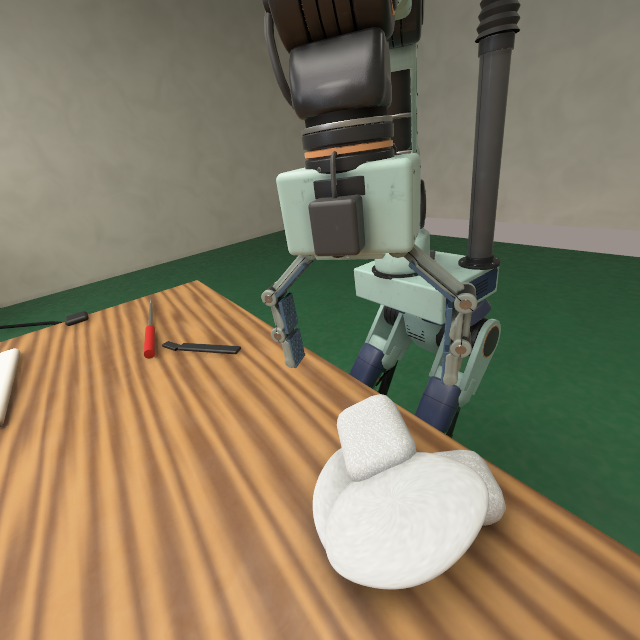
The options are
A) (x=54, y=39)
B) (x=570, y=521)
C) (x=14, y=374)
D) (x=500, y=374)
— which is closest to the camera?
(x=570, y=521)

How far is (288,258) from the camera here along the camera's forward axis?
175.02 inches

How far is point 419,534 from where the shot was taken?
1.000 ft

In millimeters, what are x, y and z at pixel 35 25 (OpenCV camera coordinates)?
(-3191, -3303, 3717)

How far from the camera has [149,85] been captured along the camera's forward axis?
4.471m

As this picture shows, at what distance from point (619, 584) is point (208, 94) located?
20.176 feet

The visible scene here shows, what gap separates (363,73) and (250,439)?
1.700 ft

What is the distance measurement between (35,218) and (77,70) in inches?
73.57

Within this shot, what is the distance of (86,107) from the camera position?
416.2cm

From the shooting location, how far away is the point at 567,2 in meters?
3.316

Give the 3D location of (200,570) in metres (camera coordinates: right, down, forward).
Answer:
(-0.138, 0.289, 0.382)

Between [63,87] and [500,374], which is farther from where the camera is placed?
[63,87]

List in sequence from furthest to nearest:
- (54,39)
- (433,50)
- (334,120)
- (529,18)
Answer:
(433,50), (54,39), (529,18), (334,120)

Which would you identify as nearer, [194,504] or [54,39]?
[194,504]

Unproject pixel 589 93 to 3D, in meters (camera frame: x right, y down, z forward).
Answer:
(2.790, -2.345, 3.431)

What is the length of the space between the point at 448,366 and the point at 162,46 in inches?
235.84

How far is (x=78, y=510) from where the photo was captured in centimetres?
47.7

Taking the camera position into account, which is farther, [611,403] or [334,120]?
[611,403]

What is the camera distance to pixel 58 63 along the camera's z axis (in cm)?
390.8

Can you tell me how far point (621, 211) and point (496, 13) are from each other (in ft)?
14.007

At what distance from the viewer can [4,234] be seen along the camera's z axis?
405.2 cm

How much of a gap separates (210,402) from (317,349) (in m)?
1.629

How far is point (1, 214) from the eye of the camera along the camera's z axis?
13.080 ft
